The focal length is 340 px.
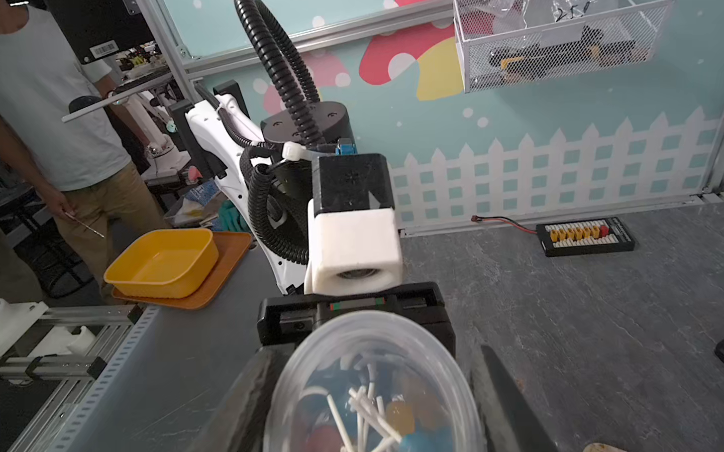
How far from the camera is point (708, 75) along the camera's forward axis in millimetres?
543

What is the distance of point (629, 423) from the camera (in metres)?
0.411

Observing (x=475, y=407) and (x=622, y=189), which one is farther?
(x=622, y=189)

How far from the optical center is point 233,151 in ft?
1.199

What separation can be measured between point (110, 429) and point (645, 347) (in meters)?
0.773

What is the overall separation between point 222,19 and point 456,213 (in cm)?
55.7

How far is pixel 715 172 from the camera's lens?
1.811 ft

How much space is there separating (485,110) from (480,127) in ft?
0.107

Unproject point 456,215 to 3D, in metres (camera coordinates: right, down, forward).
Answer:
(0.186, -0.023, 0.664)

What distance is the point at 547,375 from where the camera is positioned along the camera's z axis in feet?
1.600

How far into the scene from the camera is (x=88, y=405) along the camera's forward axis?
58.8cm

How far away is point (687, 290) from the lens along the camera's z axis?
1.582 feet

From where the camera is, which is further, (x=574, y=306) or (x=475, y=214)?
(x=475, y=214)

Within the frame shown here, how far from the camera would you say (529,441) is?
6.8 centimetres

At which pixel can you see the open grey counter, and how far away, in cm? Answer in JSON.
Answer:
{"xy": [620, 314], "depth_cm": 49.8}

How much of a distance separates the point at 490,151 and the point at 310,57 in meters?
0.389

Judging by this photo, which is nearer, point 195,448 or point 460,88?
point 195,448

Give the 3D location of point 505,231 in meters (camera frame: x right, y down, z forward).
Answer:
(0.261, 0.006, 0.618)
